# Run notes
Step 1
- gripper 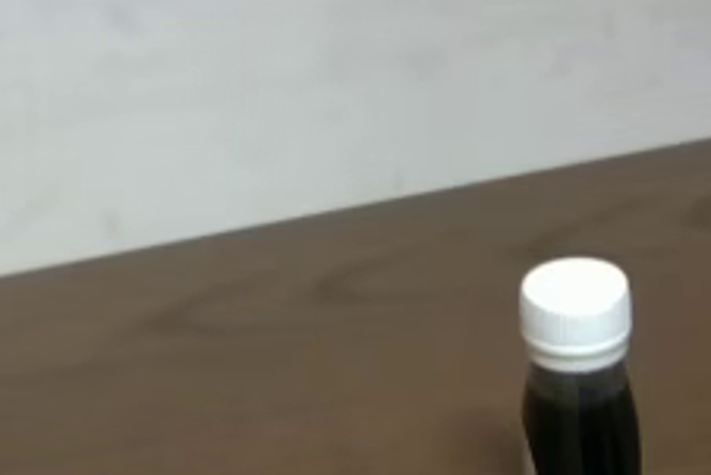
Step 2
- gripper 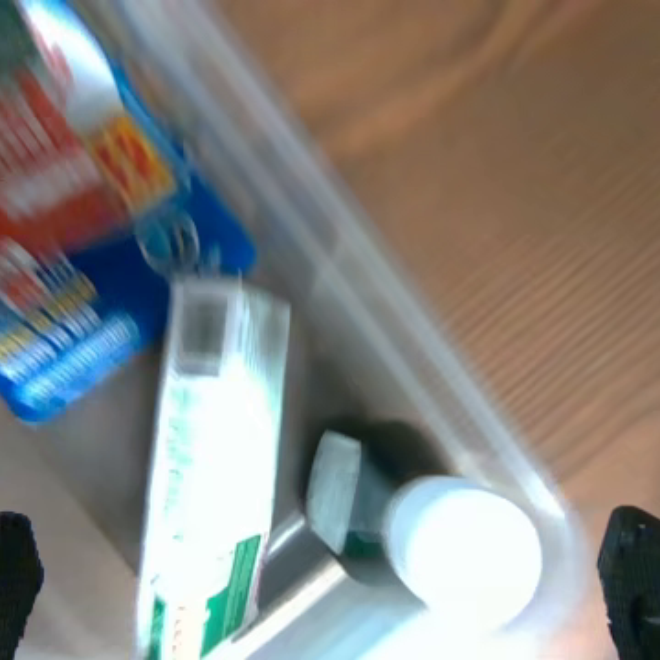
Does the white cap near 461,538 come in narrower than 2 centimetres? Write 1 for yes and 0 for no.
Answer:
0
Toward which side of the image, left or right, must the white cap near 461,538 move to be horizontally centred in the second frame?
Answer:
left
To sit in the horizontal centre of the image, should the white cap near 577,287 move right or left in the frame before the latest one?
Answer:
left
